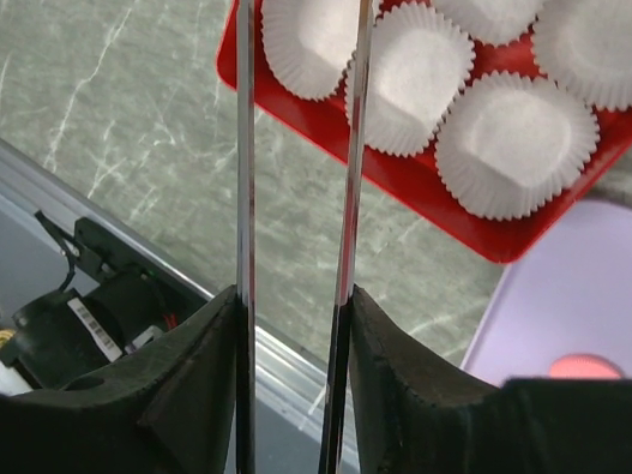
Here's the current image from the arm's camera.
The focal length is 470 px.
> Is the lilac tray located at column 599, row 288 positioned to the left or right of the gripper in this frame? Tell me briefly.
Right, that's it.
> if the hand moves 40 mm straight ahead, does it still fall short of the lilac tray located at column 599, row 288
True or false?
True.
